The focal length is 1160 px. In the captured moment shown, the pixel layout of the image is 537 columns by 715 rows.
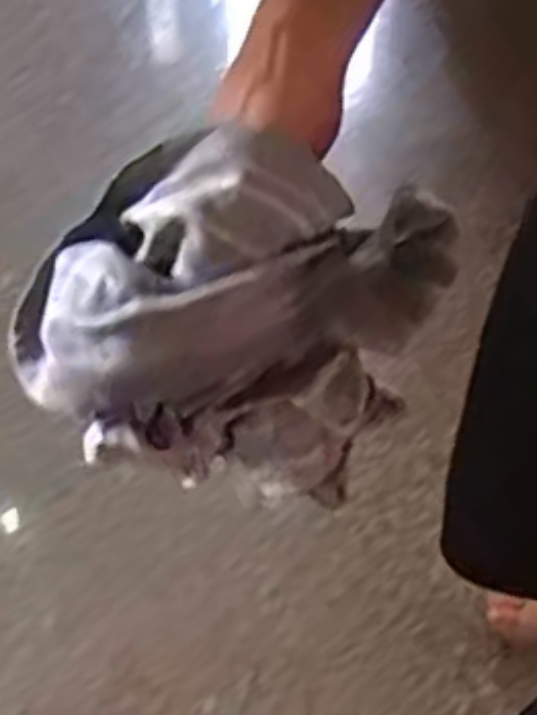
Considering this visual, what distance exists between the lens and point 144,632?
122.5 centimetres

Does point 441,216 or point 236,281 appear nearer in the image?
point 236,281

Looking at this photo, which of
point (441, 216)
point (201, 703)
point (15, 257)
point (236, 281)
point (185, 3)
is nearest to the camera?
point (236, 281)

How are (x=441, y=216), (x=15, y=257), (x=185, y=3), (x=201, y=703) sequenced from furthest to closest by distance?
(x=185, y=3)
(x=15, y=257)
(x=201, y=703)
(x=441, y=216)

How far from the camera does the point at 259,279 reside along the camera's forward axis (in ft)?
1.381

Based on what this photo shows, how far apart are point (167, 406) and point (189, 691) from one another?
83.4 cm

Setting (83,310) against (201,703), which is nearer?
(83,310)

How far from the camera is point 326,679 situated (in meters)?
1.198

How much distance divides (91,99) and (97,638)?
730mm

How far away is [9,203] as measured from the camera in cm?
152.5

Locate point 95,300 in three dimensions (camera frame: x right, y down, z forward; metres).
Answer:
(-0.063, -0.021, 0.420)

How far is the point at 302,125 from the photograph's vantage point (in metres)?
0.439

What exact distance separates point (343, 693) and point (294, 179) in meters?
0.862

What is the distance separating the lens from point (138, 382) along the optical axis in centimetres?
41.7

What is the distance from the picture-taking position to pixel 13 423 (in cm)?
136.6

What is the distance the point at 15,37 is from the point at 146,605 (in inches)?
33.67

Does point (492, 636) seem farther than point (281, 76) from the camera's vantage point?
Yes

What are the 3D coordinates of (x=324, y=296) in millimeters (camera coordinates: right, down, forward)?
(21, -23, 440)

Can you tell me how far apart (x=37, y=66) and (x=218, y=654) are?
34.97 inches

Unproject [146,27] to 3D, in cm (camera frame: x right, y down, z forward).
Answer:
(-17.2, -46.3, 165.5)

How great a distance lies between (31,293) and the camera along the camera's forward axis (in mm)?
458

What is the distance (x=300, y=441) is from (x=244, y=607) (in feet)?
2.568

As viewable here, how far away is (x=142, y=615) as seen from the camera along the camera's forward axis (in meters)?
1.236
